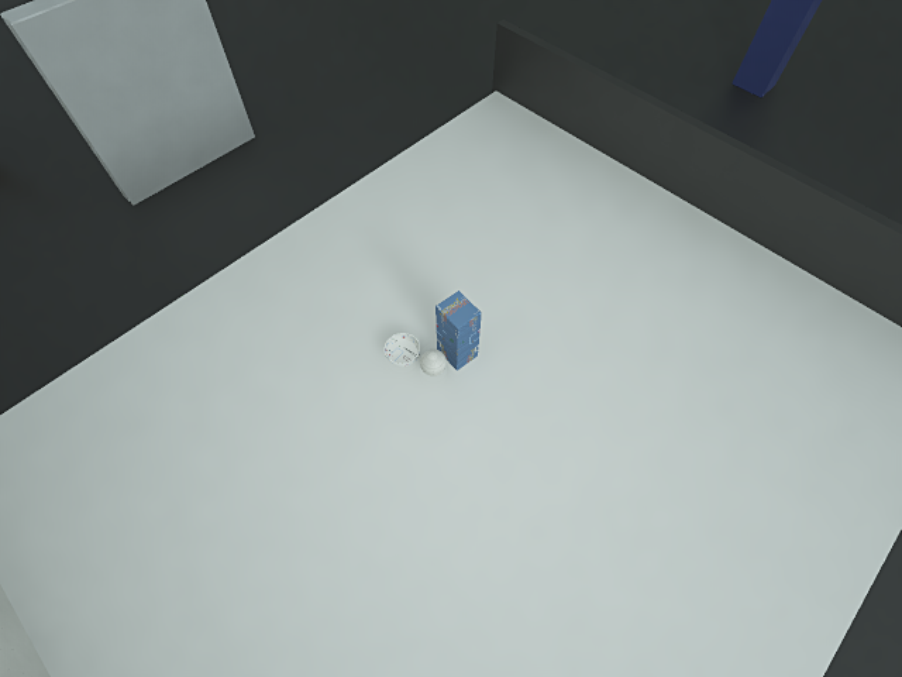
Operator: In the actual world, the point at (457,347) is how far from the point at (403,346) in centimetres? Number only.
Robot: 12.1
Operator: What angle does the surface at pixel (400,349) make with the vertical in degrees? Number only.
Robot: 89
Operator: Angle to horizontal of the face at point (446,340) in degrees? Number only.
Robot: 90
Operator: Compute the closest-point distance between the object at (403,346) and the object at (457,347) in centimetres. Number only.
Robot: 2.8
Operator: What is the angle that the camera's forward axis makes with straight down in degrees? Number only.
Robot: 32
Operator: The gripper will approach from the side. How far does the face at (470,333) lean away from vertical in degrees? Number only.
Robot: 0
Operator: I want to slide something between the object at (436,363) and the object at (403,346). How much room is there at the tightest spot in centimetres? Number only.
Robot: 0.7
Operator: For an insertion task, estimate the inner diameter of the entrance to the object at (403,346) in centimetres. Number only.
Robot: 5.6
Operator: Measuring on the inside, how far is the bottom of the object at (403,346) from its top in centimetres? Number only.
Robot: 1.5
